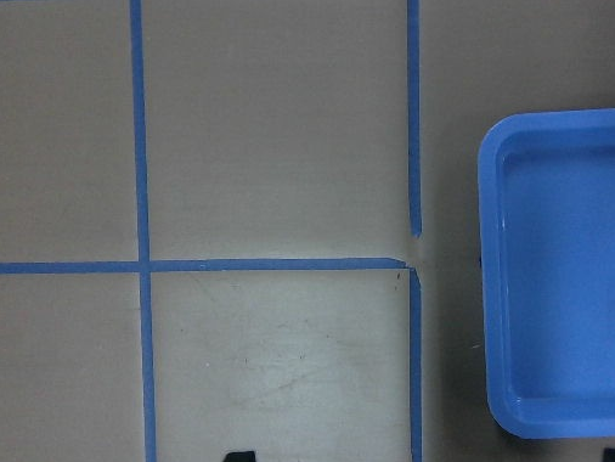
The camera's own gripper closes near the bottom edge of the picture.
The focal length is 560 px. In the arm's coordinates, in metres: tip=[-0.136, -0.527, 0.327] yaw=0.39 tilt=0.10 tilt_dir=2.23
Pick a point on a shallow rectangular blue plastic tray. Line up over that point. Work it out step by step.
Shallow rectangular blue plastic tray: at (602, 199)
Spot straight below the gripper: (417, 314)
Gap right in the image ≈ 0.159 m
Gap up in the image ≈ 0.097 m
Image right, in the arm's axes = (cos(yaw), sin(yaw)) = (cos(0.39), sin(0.39)) = (0.925, 0.380)
Image up, in the arm's axes = (-sin(yaw), cos(yaw)) = (-0.380, 0.925)
Move = gap right · image right + gap up · image up = 0.159 · (0.925, 0.380) + 0.097 · (-0.380, 0.925) = (0.110, 0.150) m
Target = tip + move = (-0.136, -0.527) + (0.110, 0.150) = (-0.026, -0.377) m
Distance to move = √(0.110² + 0.150²) = 0.186 m
Lined up to begin with (within 0.02 m)? 0.186 ≥ 0.02, so no
